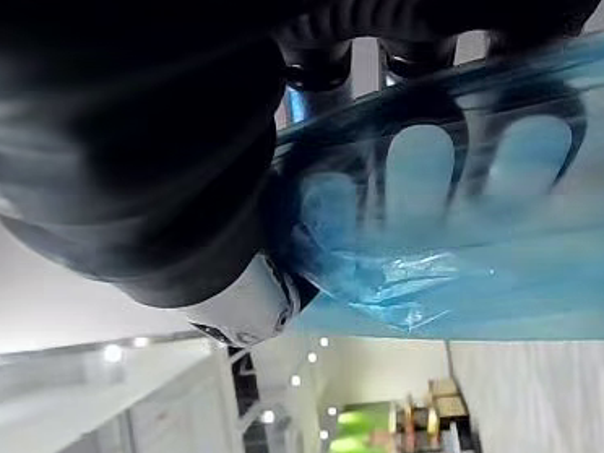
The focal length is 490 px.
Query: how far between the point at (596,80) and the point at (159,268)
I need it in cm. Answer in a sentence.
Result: They're about 7.3cm apart.
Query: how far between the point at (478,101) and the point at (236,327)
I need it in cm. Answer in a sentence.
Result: They're about 5.9cm apart.
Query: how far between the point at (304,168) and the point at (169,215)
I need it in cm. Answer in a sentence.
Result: They're about 4.3cm apart.
